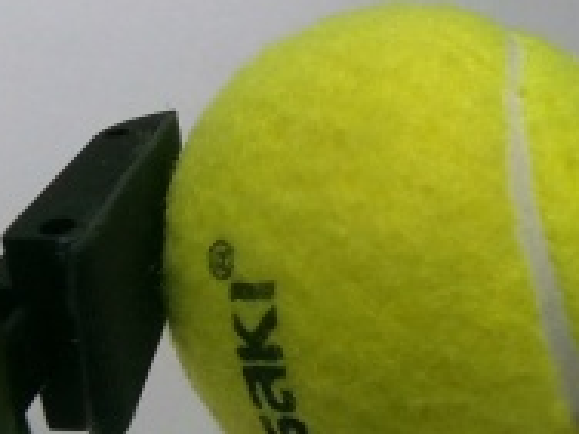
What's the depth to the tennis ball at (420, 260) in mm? Roughly 59 mm.
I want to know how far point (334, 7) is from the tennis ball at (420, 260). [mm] Roughly 339 mm.
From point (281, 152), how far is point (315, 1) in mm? Roughly 333 mm.
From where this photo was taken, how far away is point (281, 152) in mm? Roughly 66 mm.
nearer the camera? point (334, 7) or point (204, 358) Point (204, 358).
